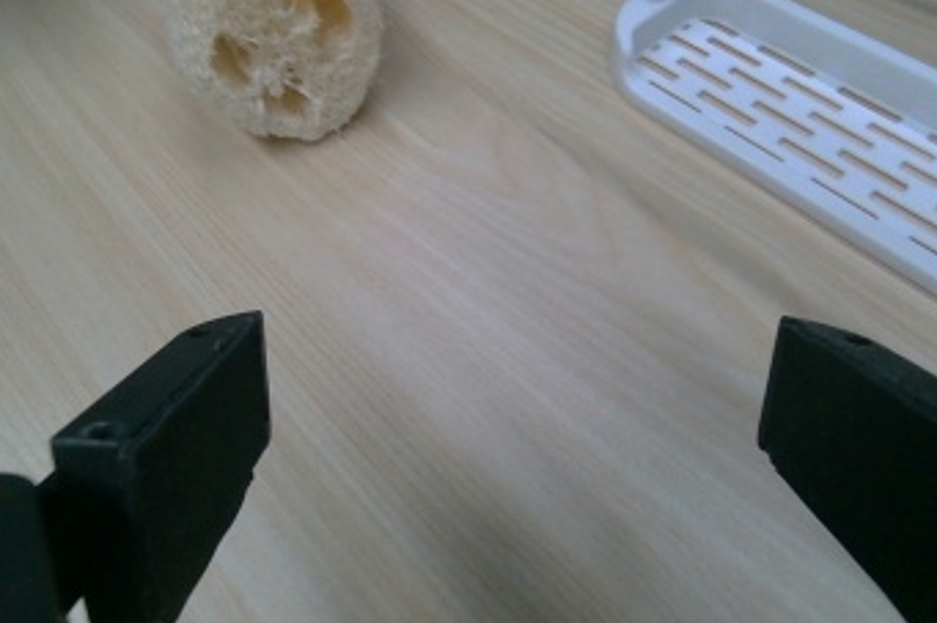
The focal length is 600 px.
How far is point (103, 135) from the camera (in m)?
0.21
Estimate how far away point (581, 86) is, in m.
0.21
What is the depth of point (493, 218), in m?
0.18
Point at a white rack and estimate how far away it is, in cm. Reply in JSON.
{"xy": [839, 119], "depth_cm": 19.8}
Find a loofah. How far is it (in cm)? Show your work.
Location: (273, 50)
Edges: (177, 54), (380, 54)
Size in the image = 380 − 177 = 203 px
Real size ≈ 5.9 cm
Depth = focal length × real size / size in the image = 600 × 5.9 / 203 = 17.4 cm
